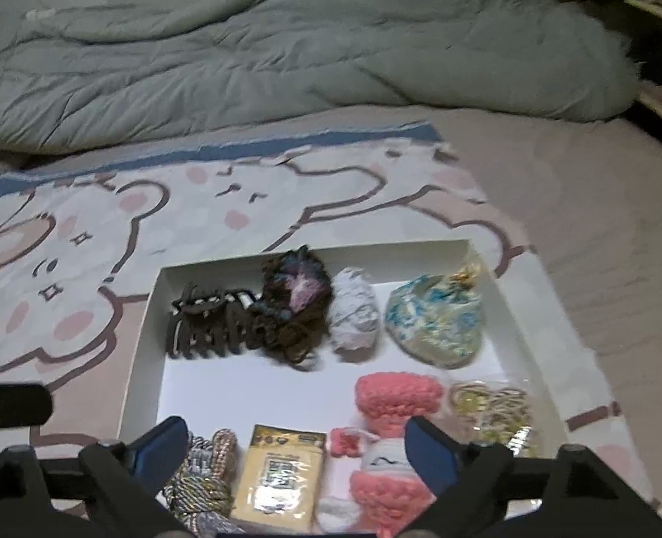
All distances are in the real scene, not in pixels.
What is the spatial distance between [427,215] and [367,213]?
0.074 meters

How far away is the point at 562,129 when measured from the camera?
790mm

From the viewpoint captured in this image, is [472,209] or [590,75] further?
[590,75]

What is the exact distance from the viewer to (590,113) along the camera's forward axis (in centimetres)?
82.5

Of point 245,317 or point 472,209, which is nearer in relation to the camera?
point 245,317

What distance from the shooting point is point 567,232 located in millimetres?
526

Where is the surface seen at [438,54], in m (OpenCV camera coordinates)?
(0.239, -0.472, 0.806)

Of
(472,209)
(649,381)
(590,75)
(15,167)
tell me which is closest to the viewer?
(649,381)

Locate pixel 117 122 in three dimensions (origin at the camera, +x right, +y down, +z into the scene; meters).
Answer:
(-0.411, -0.301, 0.710)

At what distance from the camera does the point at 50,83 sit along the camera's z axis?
68.3cm

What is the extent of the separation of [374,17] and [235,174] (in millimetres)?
637

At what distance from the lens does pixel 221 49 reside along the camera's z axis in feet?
2.806

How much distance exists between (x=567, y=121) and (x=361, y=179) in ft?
2.042

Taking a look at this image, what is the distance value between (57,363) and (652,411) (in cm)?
60.8

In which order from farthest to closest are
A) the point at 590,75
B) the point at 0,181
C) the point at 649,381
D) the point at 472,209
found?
the point at 590,75 > the point at 0,181 > the point at 472,209 > the point at 649,381

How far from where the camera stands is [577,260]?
0.483 meters

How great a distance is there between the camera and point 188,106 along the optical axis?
2.423ft

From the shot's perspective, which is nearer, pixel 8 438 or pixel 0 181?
pixel 8 438

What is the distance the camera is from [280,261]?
14.40 inches

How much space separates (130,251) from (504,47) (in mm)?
927

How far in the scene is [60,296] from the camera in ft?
1.354

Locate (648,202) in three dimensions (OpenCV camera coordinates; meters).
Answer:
(0.579, -0.140, 0.590)

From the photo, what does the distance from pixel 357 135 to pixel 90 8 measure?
0.931 metres
